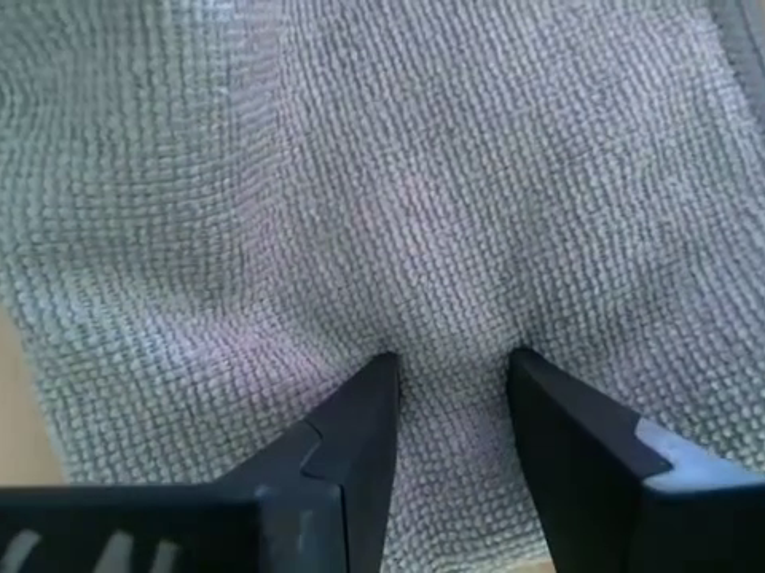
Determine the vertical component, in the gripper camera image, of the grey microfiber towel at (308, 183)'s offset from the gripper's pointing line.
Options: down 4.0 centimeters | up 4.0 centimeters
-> up 4.0 centimeters
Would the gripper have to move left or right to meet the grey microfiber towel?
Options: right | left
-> left
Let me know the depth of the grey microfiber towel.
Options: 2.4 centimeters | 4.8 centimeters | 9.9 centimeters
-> 9.9 centimeters
